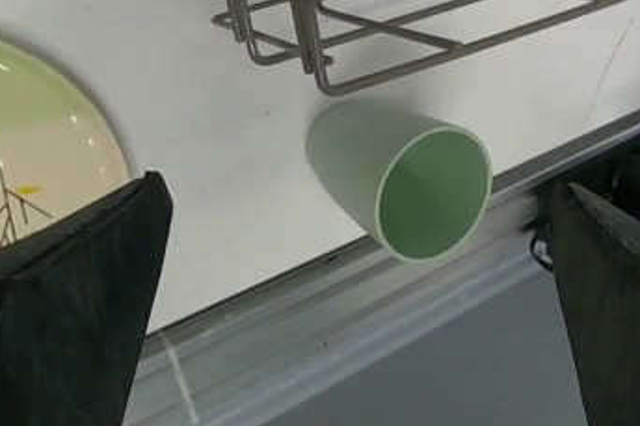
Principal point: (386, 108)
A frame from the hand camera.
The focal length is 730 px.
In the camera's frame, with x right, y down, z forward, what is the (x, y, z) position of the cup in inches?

(0.9, 1.9, 17.6)

